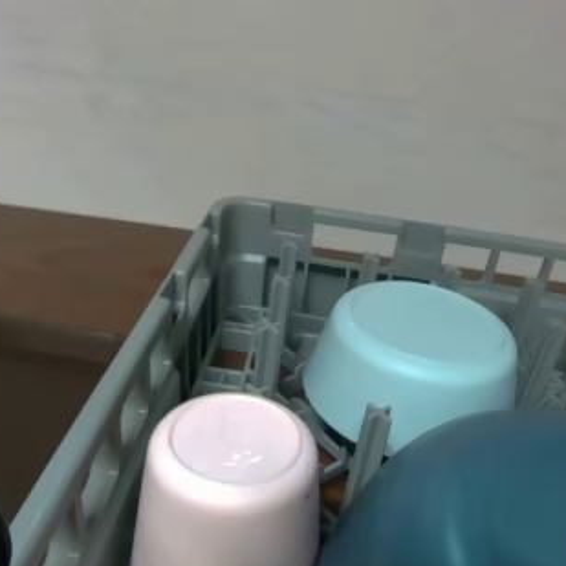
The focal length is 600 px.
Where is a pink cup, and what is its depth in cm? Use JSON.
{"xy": [228, 519], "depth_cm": 18.0}
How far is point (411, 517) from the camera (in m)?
0.183
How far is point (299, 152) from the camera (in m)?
0.577
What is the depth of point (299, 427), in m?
0.209
